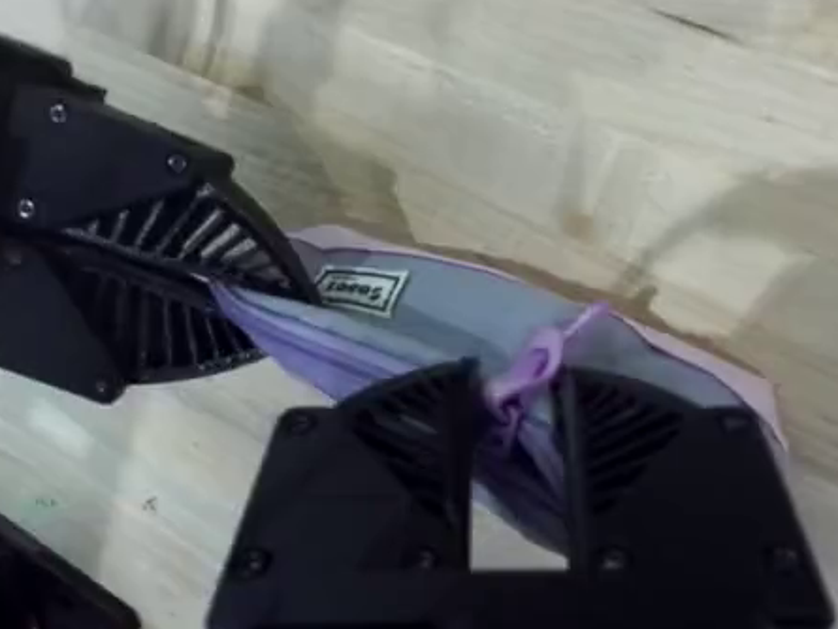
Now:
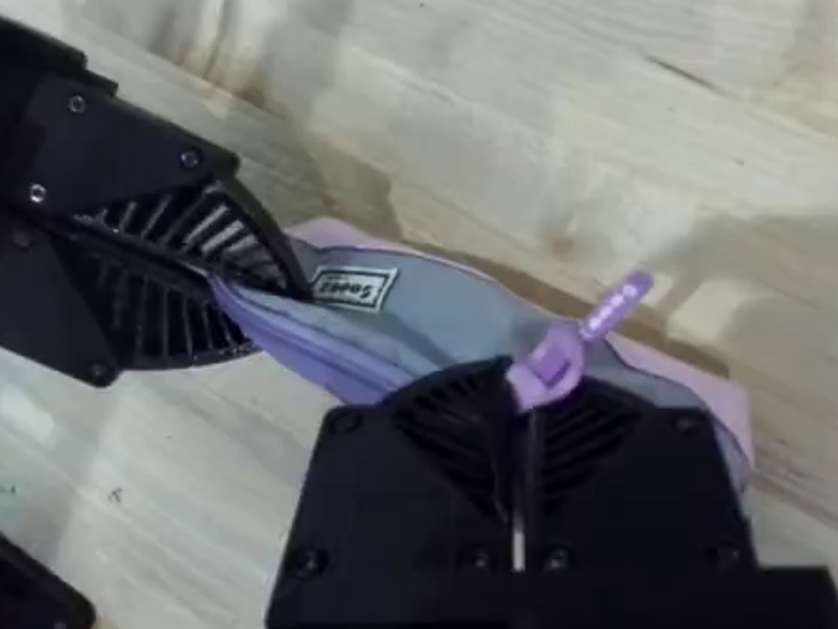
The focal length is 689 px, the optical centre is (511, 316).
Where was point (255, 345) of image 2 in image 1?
[262, 351]
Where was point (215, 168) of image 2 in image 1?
[204, 170]
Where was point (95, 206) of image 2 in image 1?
[86, 218]
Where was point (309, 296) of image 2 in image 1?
[315, 296]
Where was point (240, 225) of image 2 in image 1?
[237, 227]
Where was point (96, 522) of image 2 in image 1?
[134, 531]
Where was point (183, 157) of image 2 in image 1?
[170, 161]
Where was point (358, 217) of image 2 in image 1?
[367, 208]
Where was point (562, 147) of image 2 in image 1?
[573, 118]
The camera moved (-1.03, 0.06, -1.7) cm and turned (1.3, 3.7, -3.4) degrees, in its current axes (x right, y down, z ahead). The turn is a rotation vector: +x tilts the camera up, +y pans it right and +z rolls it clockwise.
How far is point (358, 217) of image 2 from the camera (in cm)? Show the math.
In image 1: (367, 208)
Lens distortion: small
Corrected for the turn = (367, 208) rotated by (-1.3, -3.7, 3.4) degrees = (327, 213)
Shift in x = 327 - 358 = -31 px
Pixels from centre = 327 - 511 = -184 px
Depth = (focal length × move right - pixels from centre × move ahead) / shift = (689 × (-1.03) - (-184) × (-1.7)) / (-31) = (-709.67 - 312.8) / (-31) = -1022.47 / (-31) = 33.0 cm
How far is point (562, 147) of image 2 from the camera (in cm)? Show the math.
In image 1: (573, 118)
Lens distortion: small
Corrected for the turn = (573, 118) rotated by (-1.3, -3.7, 3.4) degrees = (539, 138)
Shift in x = 539 - 562 = -23 px
Pixels from centre = 539 - 511 = 28 px
Depth = (focal length × move right - pixels from centre × move ahead) / shift = (689 × (-1.03) - 28 × (-1.7)) / (-23) = (-709.67 - (-47.6)) / (-23) = -662.07 / (-23) = 28.8 cm
